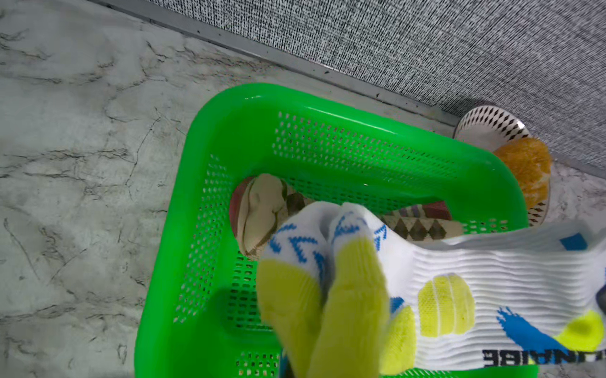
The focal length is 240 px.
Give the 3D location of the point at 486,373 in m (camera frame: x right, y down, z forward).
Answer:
(0.196, 0.185, 0.233)

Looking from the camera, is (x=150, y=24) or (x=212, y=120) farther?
(x=150, y=24)

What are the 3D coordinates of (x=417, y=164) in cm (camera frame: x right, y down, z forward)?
(13.9, -2.7, 28.2)

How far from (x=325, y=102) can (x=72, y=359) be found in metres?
0.316

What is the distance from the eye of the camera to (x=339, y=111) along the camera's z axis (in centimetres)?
23.3

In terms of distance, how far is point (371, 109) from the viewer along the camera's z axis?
0.379 meters

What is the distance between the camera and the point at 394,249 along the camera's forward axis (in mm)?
152

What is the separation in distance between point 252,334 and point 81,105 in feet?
0.952

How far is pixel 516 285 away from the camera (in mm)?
168

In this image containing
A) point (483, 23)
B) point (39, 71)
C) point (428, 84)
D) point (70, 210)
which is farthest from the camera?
point (428, 84)

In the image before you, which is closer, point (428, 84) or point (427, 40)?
point (427, 40)

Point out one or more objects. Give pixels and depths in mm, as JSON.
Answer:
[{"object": "diamond-rimmed plate", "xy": [493, 126], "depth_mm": 396}]

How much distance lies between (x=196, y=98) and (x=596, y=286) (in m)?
0.402

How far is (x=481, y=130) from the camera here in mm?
394

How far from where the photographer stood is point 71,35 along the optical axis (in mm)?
281

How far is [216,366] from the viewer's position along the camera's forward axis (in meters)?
0.200

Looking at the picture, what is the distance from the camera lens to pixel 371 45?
0.350 metres

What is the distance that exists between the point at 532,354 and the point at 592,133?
518mm
